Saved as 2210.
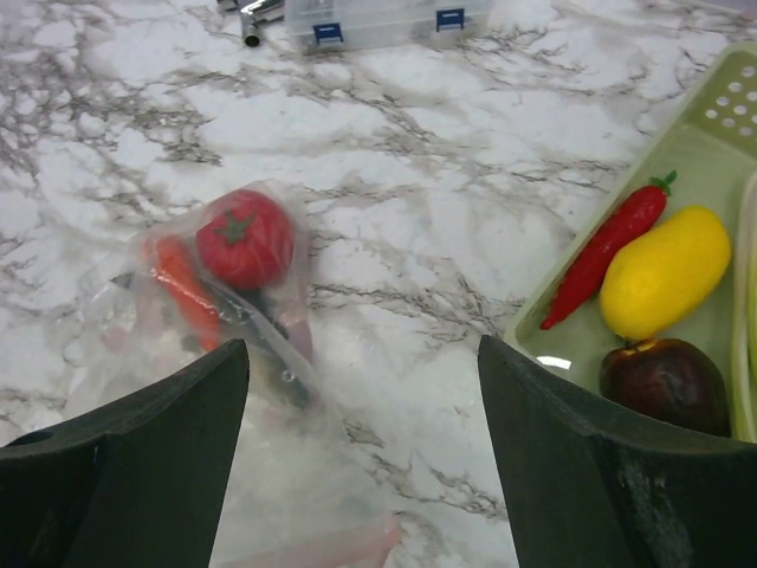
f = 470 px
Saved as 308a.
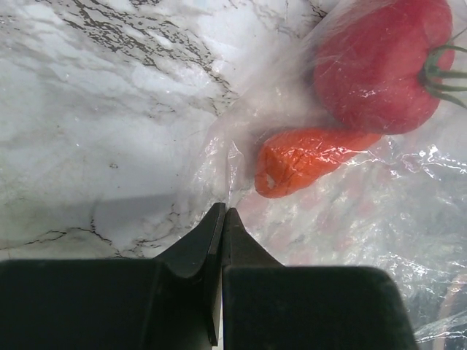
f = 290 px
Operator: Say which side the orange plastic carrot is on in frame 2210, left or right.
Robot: Left.
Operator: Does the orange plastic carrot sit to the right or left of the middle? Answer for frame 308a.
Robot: Right.
